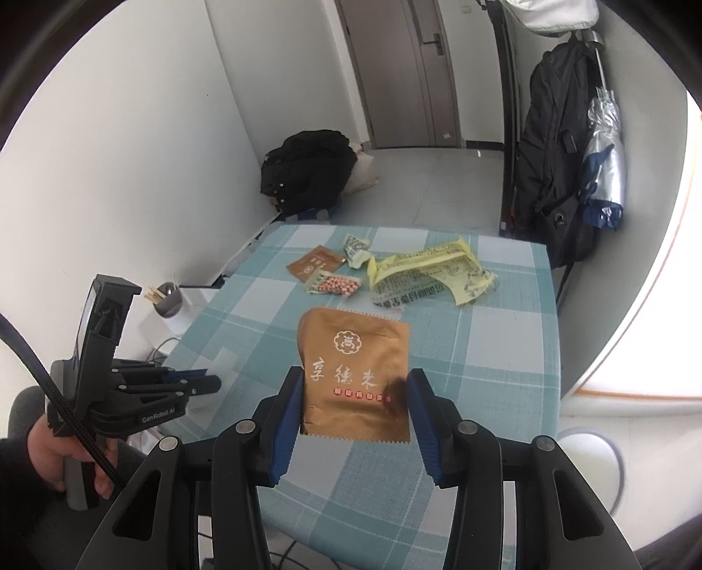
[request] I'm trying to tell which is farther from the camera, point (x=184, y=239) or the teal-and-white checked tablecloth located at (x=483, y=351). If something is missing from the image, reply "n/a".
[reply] Point (x=184, y=239).
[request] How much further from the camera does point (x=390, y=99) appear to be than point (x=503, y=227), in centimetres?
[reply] ~93.4 centimeters.
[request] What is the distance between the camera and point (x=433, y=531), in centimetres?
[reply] ~13.4 centimeters.
